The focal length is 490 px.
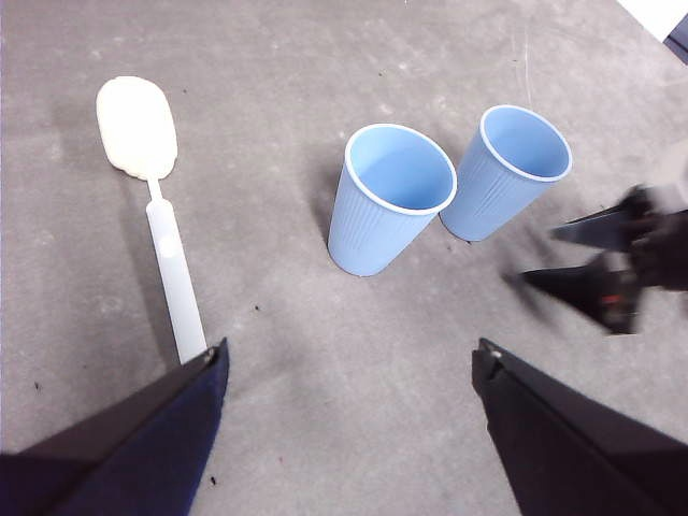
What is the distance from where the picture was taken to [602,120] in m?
0.665

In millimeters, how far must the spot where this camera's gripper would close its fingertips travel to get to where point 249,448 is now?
218

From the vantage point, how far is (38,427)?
29.0 cm

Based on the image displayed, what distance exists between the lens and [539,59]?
27.93 inches

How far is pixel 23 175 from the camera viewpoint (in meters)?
0.378

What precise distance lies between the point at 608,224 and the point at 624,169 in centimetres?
27.0

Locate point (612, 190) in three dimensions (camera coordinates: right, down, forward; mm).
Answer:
(311, -81, 586)

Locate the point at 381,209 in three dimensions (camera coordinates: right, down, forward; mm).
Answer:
(19, -33, 324)

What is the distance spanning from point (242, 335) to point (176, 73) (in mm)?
289

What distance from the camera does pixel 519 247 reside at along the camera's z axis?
1.605 feet

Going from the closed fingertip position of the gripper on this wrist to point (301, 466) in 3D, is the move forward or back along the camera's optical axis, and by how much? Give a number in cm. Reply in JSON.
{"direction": "forward", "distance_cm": 18.7}

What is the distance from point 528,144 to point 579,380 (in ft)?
0.691

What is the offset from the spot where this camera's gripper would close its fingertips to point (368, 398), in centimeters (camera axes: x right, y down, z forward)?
(1.2, 7.6, 22.5)

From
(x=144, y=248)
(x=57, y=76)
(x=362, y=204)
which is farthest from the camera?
(x=57, y=76)

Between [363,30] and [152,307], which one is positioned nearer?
[152,307]

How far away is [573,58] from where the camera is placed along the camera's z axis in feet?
2.431

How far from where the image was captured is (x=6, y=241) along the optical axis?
34.6cm

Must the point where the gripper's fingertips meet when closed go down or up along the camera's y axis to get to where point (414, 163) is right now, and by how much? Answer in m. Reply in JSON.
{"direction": "up", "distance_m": 0.101}

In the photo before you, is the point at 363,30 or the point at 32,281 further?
the point at 363,30

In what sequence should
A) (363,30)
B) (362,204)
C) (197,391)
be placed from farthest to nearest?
(363,30) → (362,204) → (197,391)

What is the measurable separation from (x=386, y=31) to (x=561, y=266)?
1.227 ft

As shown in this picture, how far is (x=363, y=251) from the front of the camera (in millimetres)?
375

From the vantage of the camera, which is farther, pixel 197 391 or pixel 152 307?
pixel 152 307

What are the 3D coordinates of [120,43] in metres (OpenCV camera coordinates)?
(-0.230, -0.215, 0.489)

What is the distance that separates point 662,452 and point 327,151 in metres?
0.446

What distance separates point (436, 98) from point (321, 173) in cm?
21.0

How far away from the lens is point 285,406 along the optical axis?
337 mm
